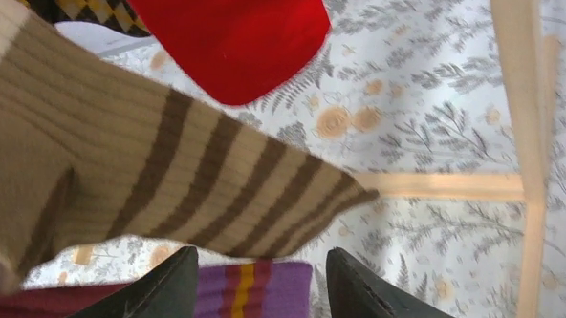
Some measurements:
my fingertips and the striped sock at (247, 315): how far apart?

9.7 centimeters

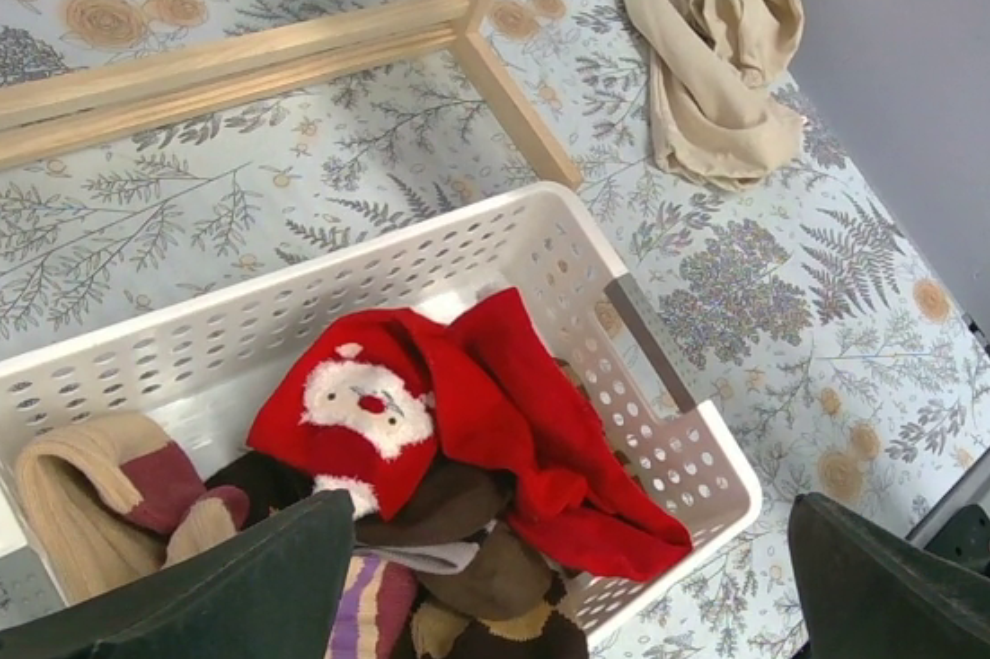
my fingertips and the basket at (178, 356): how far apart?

25.6 centimeters

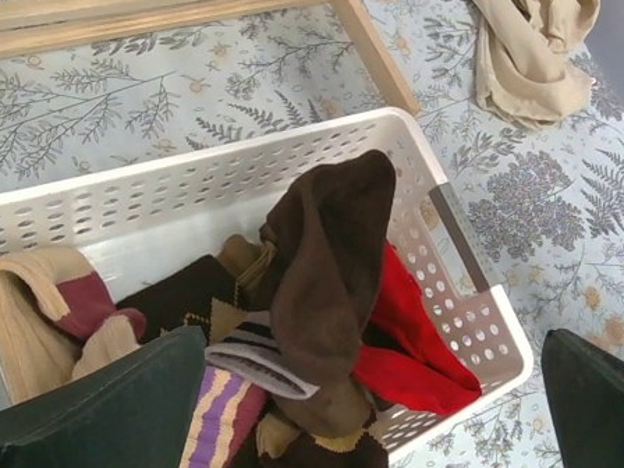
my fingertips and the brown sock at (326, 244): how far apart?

20.7 centimeters

